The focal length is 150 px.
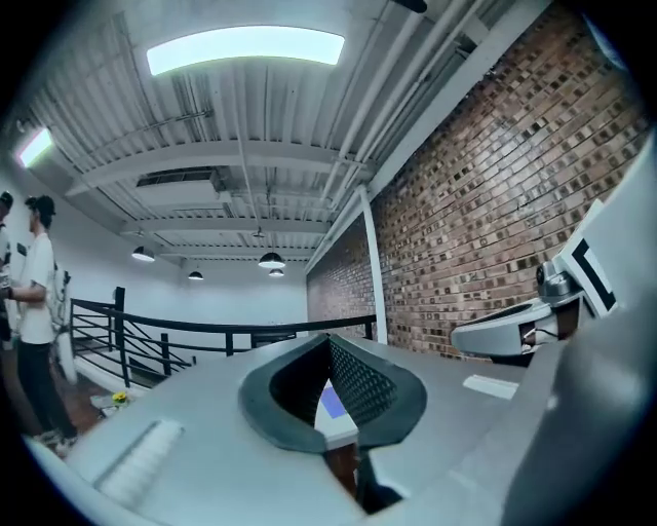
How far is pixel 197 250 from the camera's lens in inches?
154.90

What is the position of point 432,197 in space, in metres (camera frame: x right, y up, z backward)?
(0.796, 0.477, -1.028)

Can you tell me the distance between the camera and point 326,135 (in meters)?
1.533

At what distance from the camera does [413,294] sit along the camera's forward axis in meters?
1.229

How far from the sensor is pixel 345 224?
267.6cm

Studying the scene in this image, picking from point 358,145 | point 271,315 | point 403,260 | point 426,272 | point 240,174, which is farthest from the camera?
point 271,315

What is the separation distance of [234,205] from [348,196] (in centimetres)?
212.1

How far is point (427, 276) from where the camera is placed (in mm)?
1092

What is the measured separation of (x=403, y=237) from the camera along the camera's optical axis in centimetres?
135.7

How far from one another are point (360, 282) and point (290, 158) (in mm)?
1777

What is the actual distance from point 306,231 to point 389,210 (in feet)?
6.980

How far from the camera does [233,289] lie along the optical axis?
462.6cm

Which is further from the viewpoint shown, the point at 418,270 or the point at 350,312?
the point at 350,312

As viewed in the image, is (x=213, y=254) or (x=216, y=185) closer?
(x=216, y=185)

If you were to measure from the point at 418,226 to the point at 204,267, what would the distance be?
599.0 centimetres

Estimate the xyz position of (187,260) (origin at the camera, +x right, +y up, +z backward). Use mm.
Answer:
(-4830, -33, -4213)

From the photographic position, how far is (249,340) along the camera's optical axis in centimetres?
523.9

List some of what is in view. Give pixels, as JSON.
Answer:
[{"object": "notebook", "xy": [332, 402]}]
